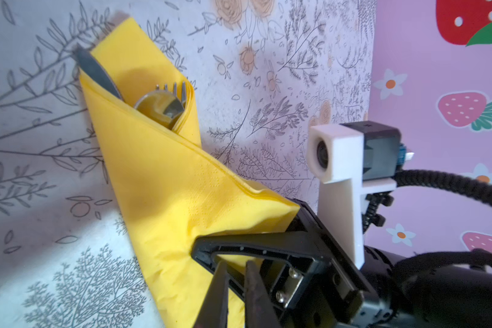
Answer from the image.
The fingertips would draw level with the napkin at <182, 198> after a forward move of 3.6 centimeters.
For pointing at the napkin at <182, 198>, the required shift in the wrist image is up.
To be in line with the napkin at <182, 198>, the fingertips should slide 3.1 centimeters to the left.
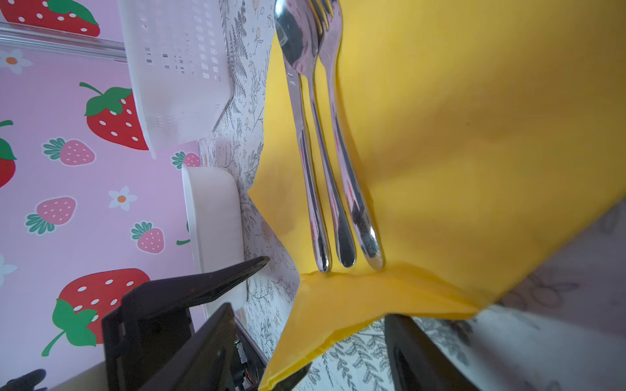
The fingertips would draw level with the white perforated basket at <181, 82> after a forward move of 20.9 centimeters.
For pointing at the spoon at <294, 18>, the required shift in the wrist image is up.
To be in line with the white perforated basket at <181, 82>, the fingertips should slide 13.9 centimeters to the left.
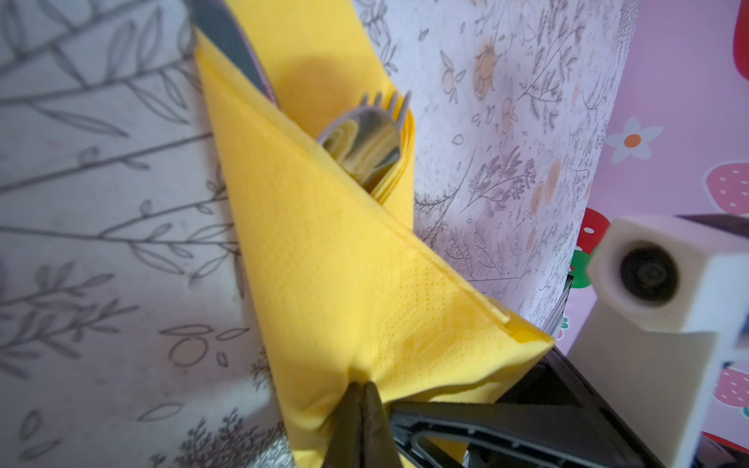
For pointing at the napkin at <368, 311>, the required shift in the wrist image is up.
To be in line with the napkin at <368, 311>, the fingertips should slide 0.2 centimeters to the right.
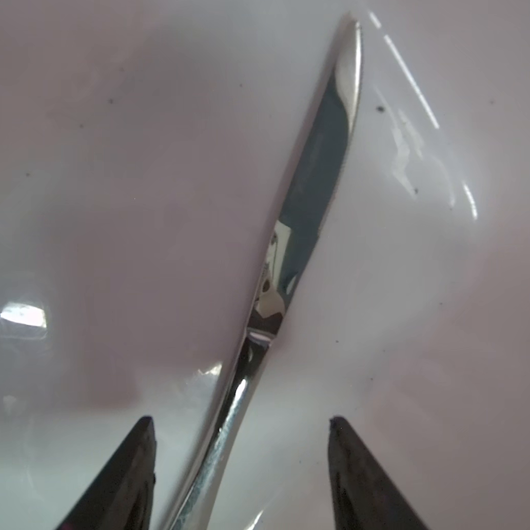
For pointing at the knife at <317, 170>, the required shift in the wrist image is up.
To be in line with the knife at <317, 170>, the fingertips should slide 2.5 centimeters to the right.
